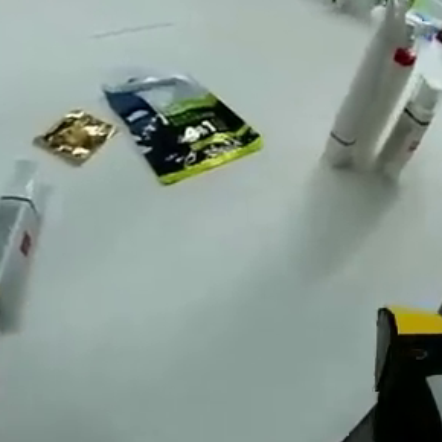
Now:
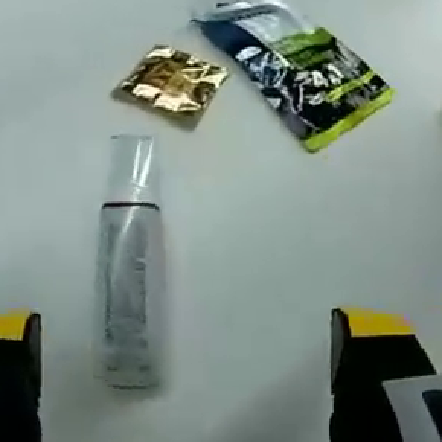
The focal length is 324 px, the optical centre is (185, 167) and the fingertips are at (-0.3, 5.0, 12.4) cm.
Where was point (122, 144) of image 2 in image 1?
[23, 166]
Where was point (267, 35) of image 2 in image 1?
[159, 102]
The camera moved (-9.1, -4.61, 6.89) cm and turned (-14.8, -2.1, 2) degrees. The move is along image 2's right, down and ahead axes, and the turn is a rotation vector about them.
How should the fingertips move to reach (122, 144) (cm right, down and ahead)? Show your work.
Same point in image 1: (23, 166)
Lens distortion: too large to triangulate
Depth by eye ≈ 16.7 cm
Right of the camera = (x − centre x) × depth ÷ focal length = (122 − 185) × 16.7 ÷ 324 = -3.2 cm
Down from the camera = (y − centre y) × depth ÷ focal length = (144 − 167) × 16.7 ÷ 324 = -1.2 cm
Offset = (right, down, depth) − fingertips = (-3.2, -1.2, 16.7) − (-0.3, 5.0, 12.4) = (-2.9, -6.2, 4.3) cm
Is that point where the fingertips would close? no
